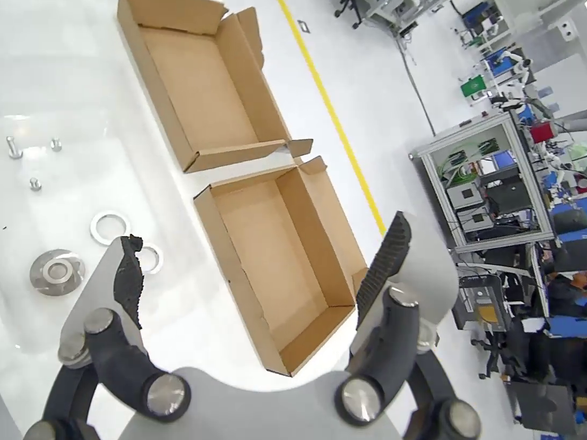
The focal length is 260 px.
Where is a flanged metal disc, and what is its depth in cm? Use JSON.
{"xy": [58, 271], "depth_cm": 31.3}
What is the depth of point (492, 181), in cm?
276.4
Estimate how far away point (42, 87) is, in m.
0.35
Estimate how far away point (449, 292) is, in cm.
8.2
